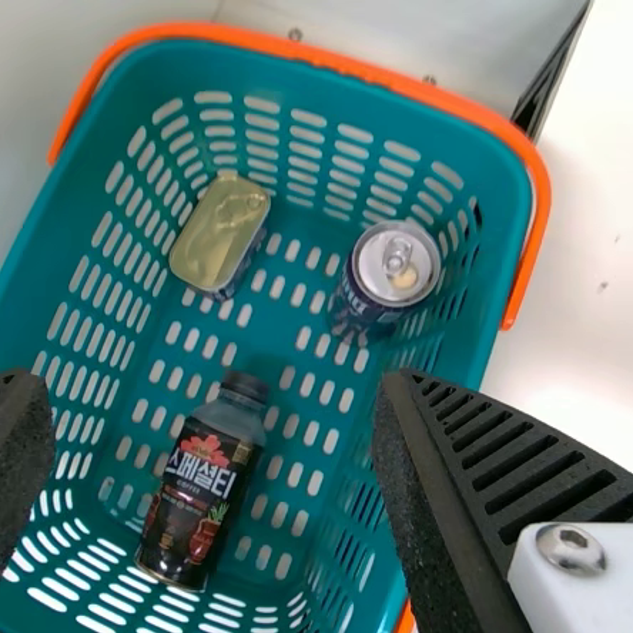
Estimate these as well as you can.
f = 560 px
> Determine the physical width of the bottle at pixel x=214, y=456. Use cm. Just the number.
6.1
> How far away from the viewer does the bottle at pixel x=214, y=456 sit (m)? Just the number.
0.405
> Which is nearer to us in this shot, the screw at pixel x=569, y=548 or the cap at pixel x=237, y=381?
screw
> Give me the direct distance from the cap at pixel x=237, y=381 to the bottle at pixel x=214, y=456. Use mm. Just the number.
60
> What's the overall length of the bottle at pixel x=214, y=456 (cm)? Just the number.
16.0
